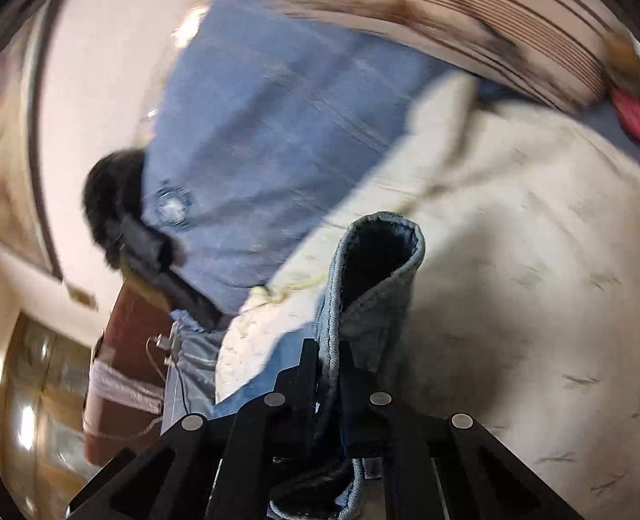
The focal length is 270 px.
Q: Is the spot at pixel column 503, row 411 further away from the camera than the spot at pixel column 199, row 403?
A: no
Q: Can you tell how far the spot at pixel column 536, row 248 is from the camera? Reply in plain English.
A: 13.0 cm.
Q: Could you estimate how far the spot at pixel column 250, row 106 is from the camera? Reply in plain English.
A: About 34.2 cm.
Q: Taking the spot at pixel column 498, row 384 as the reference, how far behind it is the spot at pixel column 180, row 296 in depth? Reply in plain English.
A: About 57.5 cm further away.
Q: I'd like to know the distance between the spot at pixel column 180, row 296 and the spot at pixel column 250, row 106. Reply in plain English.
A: It's about 57.3 cm.
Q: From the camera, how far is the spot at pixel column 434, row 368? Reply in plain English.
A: About 16.9 cm from the camera.
